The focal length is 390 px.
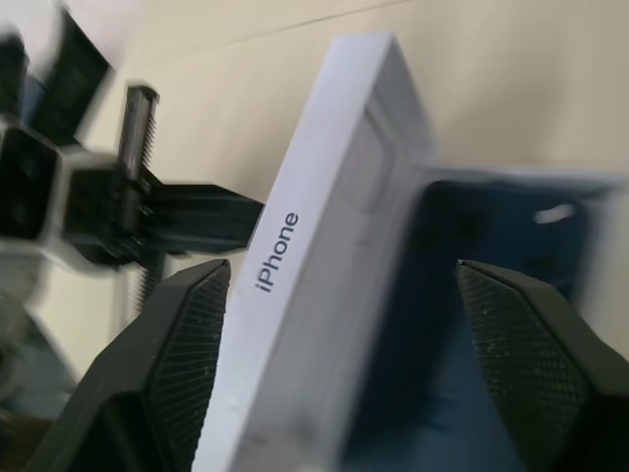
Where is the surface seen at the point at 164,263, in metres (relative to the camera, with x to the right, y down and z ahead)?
(-0.072, 0.014, 0.193)

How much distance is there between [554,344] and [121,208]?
16.4 cm

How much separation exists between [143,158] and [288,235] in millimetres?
85

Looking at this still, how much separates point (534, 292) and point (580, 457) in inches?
1.09

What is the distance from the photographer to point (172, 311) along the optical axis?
68 millimetres

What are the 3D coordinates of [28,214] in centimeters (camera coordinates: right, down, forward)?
(-11.6, -0.9, 15.9)

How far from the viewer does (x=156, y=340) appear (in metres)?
0.06

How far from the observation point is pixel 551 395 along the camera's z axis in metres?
0.07

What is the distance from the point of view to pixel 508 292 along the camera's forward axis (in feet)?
0.25

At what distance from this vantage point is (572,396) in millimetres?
61

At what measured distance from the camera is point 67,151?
0.571 feet

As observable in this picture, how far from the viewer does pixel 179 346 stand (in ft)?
0.21

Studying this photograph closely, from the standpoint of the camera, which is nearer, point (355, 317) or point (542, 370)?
point (542, 370)

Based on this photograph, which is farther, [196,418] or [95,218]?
[95,218]

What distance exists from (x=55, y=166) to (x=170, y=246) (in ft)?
0.19

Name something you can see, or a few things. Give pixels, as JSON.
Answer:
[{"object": "lid", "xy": [314, 296]}]

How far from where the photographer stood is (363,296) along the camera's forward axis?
7.36 inches

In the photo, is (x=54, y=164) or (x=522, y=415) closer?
(x=522, y=415)
